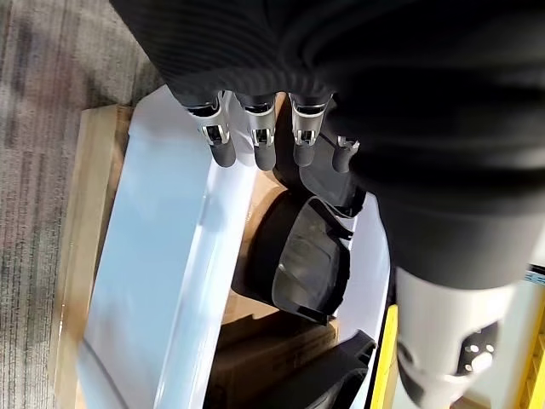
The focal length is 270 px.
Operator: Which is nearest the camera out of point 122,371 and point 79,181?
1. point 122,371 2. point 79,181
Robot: 1. point 122,371
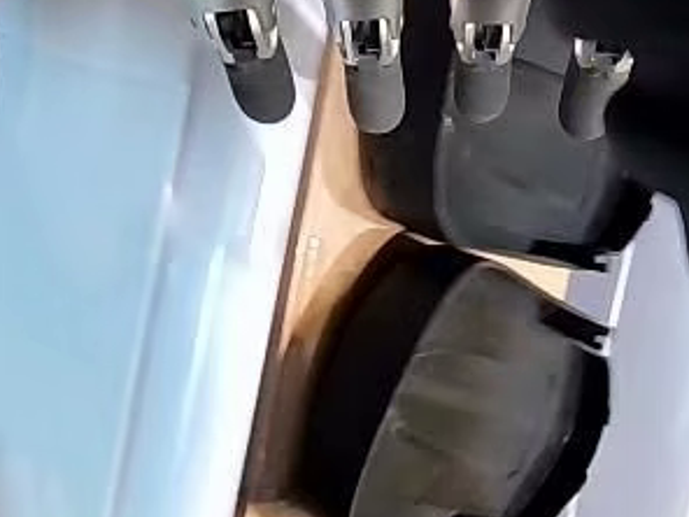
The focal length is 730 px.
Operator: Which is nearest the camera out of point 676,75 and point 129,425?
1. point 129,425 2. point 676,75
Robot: 2. point 676,75
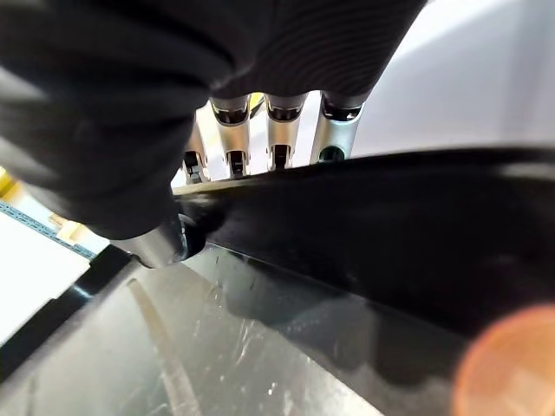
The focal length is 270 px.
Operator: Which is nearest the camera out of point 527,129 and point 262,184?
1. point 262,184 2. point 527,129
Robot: 1. point 262,184
